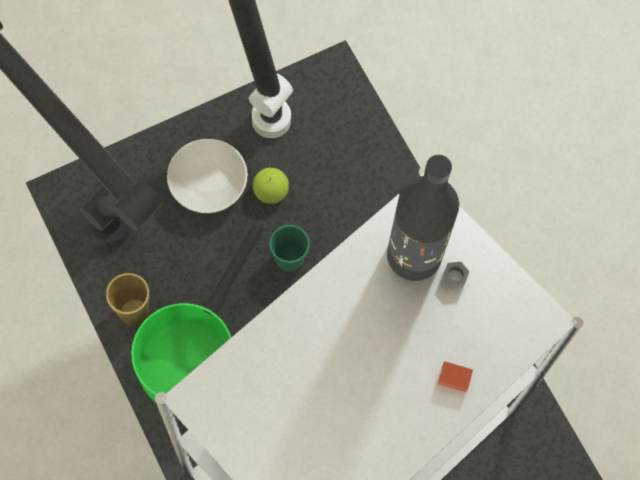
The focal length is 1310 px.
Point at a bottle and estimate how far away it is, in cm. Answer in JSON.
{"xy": [423, 222], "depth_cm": 159.0}
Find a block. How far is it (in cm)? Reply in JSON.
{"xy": [455, 376], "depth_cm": 171.3}
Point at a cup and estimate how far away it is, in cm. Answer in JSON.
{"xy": [129, 298], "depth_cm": 231.5}
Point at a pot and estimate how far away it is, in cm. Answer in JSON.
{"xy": [185, 332], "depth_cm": 230.6}
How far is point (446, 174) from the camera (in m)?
1.50
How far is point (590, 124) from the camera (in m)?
3.30
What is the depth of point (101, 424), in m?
3.01
